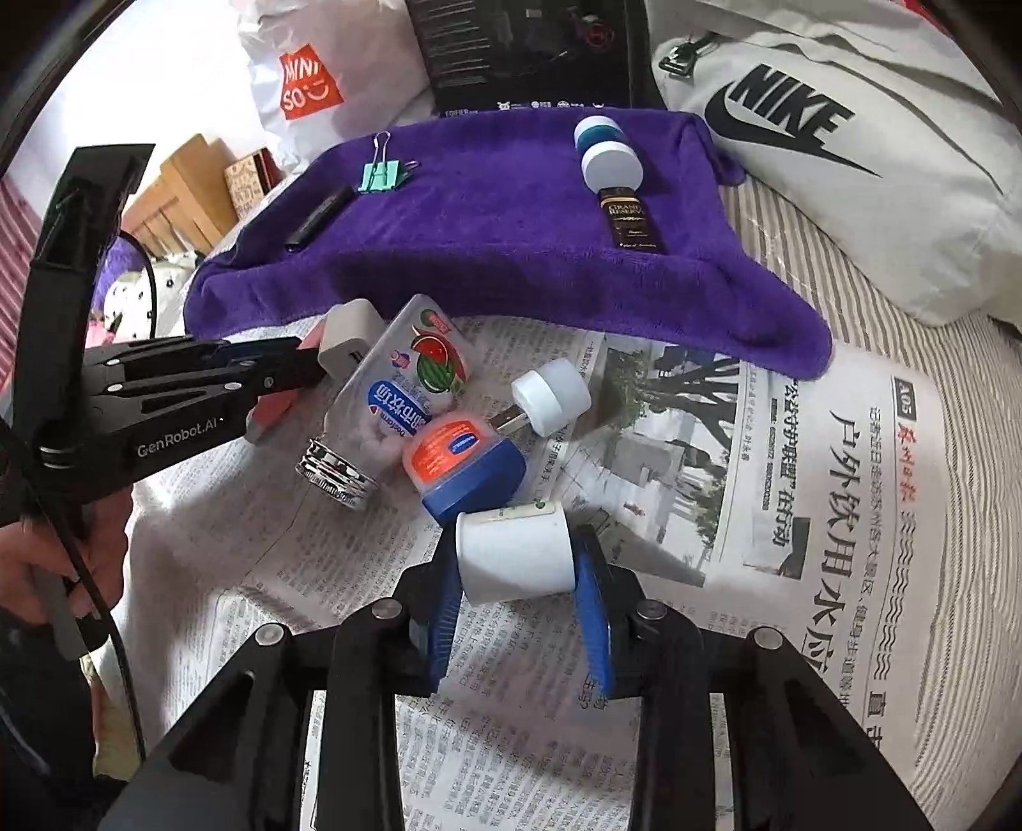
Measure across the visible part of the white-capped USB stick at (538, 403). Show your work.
Actual size ≈ 2.2 cm
Edge pixels: (521, 375), (555, 431)
Size in the image = √((555 − 521)² + (431 − 375)²) = 66 px
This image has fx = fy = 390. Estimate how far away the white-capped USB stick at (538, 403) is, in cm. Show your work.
Depth = focal length × actual size / size in the image = 390 × 2.2 / 66 = 13.0 cm
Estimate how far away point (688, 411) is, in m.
0.141
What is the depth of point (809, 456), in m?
0.121
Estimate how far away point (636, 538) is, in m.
0.124
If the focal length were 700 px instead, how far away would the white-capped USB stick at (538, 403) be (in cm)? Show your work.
Depth = focal length × actual size / size in the image = 700 × 2.2 / 66 = 23.3 cm
